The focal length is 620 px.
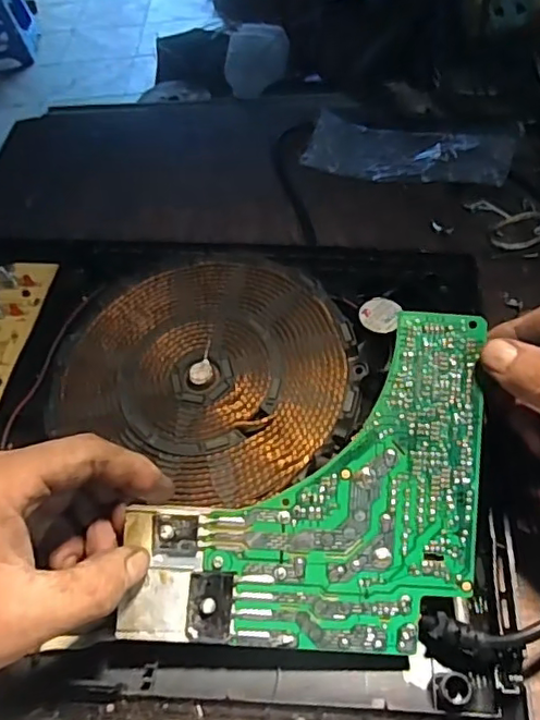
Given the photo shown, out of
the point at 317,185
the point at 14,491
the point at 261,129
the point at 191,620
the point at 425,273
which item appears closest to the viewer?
the point at 14,491

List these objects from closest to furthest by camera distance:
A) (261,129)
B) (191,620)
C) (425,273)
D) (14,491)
1. (14,491)
2. (191,620)
3. (425,273)
4. (261,129)

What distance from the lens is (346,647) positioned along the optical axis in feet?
0.941

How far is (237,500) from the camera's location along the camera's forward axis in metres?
0.333

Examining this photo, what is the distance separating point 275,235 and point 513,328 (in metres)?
0.257

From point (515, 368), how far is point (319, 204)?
291mm

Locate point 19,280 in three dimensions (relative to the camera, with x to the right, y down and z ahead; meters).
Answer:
(-0.173, -0.055, 0.452)

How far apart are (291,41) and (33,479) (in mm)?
1986

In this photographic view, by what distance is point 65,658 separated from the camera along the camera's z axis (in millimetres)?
316

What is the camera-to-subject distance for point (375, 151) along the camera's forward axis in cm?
55.2

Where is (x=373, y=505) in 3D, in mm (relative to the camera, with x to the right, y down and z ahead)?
(50, 69, 291)

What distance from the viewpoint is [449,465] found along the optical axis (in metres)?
0.290

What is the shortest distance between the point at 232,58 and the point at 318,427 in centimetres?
179.9

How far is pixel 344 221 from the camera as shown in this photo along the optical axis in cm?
50.3

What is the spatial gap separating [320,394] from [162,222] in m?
0.244

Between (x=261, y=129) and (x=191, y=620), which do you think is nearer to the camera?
(x=191, y=620)

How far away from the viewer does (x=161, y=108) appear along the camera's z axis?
666mm

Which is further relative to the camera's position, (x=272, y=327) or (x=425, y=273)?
(x=425, y=273)

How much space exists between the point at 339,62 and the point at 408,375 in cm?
191.6

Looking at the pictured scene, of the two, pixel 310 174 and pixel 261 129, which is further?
pixel 261 129

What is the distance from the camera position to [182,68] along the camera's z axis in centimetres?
214.4

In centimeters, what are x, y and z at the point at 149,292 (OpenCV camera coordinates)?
(-7.7, -4.4, 41.5)

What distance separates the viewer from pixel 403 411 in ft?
0.961
